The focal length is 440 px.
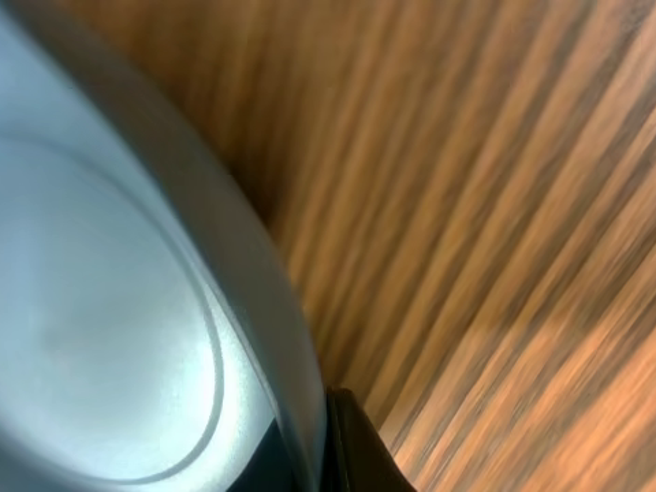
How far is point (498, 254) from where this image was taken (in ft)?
0.312

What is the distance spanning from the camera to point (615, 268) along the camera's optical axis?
0.089 m

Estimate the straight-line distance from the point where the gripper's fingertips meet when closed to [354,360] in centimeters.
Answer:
2.1

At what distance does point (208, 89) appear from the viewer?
101mm

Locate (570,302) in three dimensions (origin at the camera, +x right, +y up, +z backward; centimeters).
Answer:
(5.2, -1.2, -9.4)

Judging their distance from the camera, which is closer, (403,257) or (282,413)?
(282,413)

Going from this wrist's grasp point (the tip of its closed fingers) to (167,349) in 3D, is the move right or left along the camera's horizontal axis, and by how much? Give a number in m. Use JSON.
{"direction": "left", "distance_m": 0.042}

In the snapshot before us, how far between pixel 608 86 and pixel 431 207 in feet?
0.127

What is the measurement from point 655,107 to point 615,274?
0.033 metres

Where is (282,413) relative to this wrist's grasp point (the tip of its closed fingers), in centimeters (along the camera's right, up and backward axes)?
(-0.7, 0.9, 2.7)

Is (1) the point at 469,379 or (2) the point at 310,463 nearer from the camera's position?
(2) the point at 310,463

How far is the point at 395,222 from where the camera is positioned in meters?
0.099

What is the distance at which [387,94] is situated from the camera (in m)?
0.091

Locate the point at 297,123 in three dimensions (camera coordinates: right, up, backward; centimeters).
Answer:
(-0.7, 2.7, -9.8)

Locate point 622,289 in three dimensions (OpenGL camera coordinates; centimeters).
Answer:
(6.0, -0.9, -9.0)

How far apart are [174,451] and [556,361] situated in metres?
0.103

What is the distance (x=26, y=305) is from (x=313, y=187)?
88 millimetres

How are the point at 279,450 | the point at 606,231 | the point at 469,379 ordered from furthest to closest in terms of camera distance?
1. the point at 469,379
2. the point at 606,231
3. the point at 279,450

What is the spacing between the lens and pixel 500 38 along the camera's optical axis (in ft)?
0.267

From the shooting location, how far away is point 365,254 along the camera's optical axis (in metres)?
0.104

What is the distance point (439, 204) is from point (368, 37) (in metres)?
0.037

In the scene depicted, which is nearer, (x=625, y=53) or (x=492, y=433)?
(x=625, y=53)

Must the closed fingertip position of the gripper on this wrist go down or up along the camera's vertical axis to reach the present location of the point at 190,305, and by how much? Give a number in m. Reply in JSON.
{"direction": "up", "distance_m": 0.020}

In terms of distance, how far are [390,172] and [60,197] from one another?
8.1 centimetres

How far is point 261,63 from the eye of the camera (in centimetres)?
9.6

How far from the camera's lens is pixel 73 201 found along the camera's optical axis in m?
0.110

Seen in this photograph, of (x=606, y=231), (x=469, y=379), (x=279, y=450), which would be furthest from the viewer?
(x=469, y=379)
